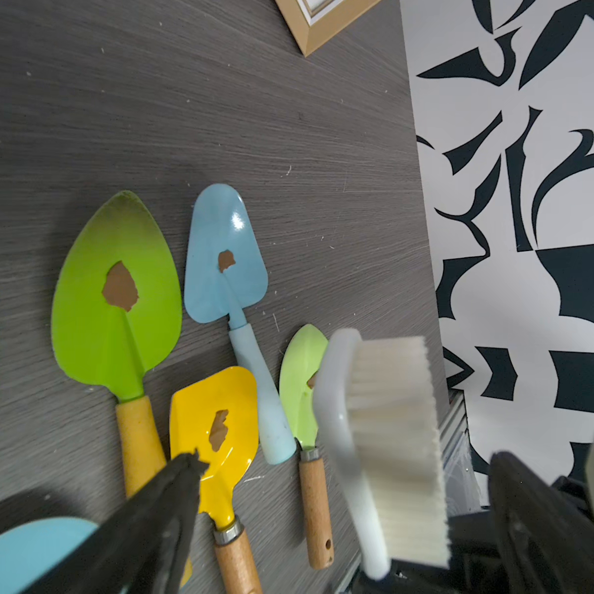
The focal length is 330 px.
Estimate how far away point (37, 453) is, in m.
0.164
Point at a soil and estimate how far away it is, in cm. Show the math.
Location: (119, 287)
Endpoints: (109, 271), (130, 309)
Size in the image = √((130 - 109)² + (309 - 271)²) = 43 px
True size ≈ 2.4 cm
Depth = focal length · true size / size in the image = 330 · 2.4 / 43 = 18.4 cm
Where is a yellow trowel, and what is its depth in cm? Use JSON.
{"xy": [236, 396], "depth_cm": 23.9}
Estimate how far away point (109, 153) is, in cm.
19.5
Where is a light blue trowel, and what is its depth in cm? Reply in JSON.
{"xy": [223, 230], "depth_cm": 24.0}
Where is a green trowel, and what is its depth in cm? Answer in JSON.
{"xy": [95, 340], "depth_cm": 18.0}
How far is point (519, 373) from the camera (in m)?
0.605
